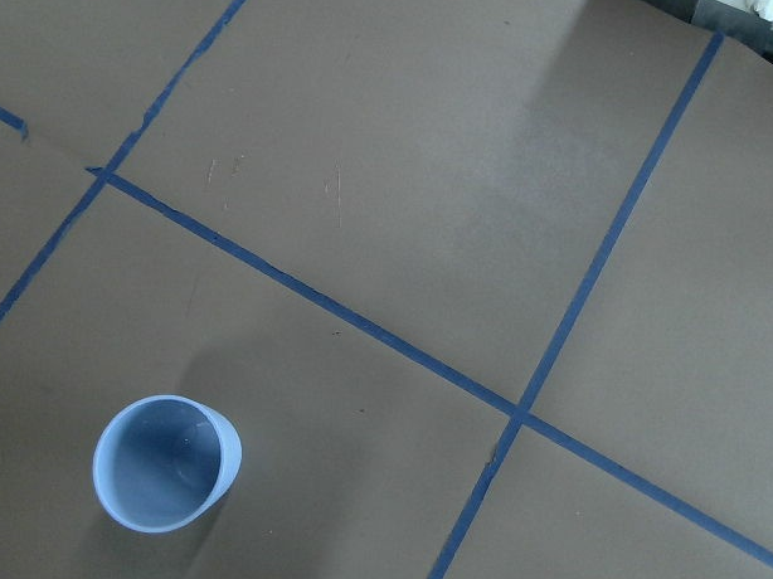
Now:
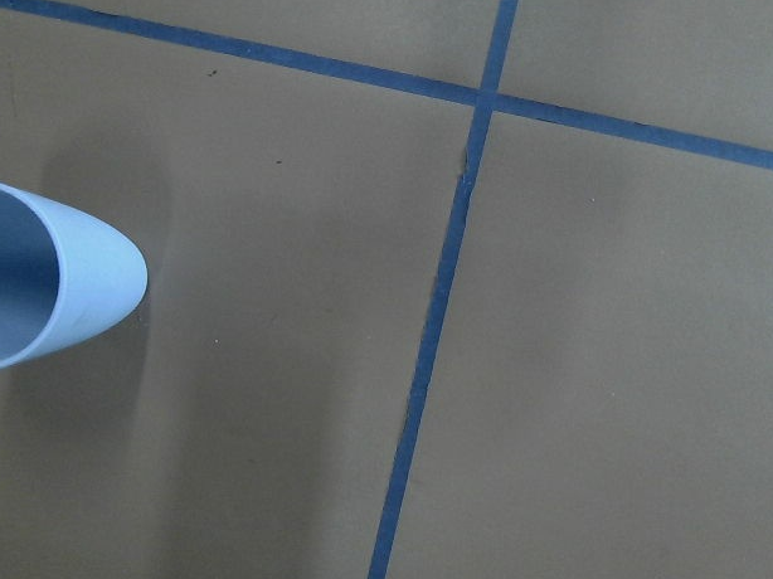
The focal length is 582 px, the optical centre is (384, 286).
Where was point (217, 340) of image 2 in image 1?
[271, 531]
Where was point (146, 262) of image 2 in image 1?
[242, 452]
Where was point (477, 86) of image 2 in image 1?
[516, 403]
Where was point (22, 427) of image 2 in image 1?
[95, 552]
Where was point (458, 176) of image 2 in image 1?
[486, 464]
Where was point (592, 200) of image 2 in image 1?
[577, 513]
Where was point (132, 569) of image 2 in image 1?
out of view
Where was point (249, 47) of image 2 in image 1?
[367, 324]
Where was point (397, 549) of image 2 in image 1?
out of view
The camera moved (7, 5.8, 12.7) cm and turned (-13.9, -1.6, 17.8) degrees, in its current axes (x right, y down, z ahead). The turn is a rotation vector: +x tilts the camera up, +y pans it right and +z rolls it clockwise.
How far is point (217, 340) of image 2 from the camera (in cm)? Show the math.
Same point in image 1: (271, 531)
Lens distortion: small
Corrected for the turn = (271, 531) rotated by (13.9, 1.6, -17.8) degrees = (348, 397)
Shift in x = 348 - 217 = 131 px
Pixels from centre = 348 - 384 = -36 px
Depth = (focal length * move right - pixels from centre * move ahead) / shift = (582 * 7 - (-36) * 12.7) / 131 = (4074 - (-457.2)) / 131 = 4531.2 / 131 = 34.6 cm
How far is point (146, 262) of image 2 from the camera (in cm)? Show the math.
Same point in image 1: (242, 452)
Lens distortion: small
Corrected for the turn = (242, 452) rotated by (13.9, 1.6, -17.8) degrees = (298, 339)
Shift in x = 298 - 146 = 152 px
Pixels from centre = 298 - 384 = -86 px
Depth = (focal length * move right - pixels from centre * move ahead) / shift = (582 * 7 - (-86) * 12.7) / 152 = (4074 - (-1092.2)) / 152 = 5166.2 / 152 = 34.0 cm
